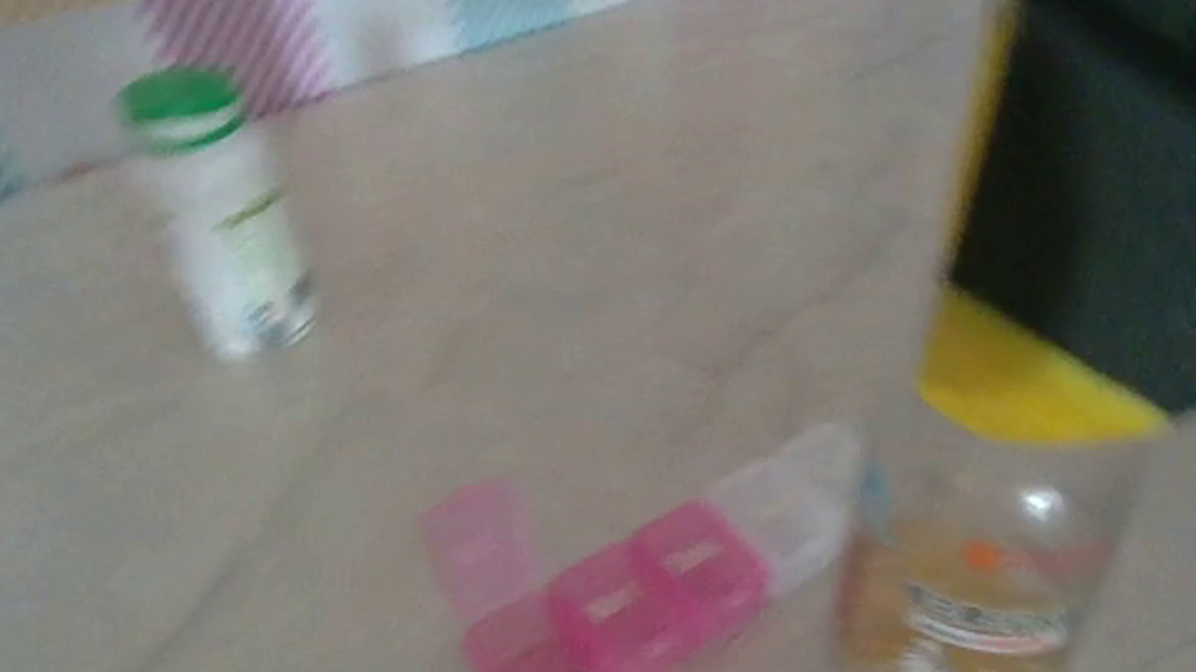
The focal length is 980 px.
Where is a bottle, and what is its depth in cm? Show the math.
Location: (212, 175)
Opposite edges: (175, 69), (267, 345)
Size in the image = sqrt((267 - 175)**2 + (345 - 69)**2) = 291 px
True size ~ 10.8 cm
Distance from the camera = focal length * true size / size in the image = 980 * 10.8 / 291 = 36.4 cm
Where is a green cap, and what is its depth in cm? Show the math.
Location: (177, 108)
Opposite edges: (125, 122), (238, 94)
Size in the image = sqrt((238 - 125)**2 + (122 - 94)**2) = 116 px
True size ~ 3.9 cm
Distance from the camera = focal length * true size / size in the image = 980 * 3.9 / 116 = 32.9 cm
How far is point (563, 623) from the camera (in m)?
0.28
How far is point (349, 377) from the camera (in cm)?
39.1
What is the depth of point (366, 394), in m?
0.38
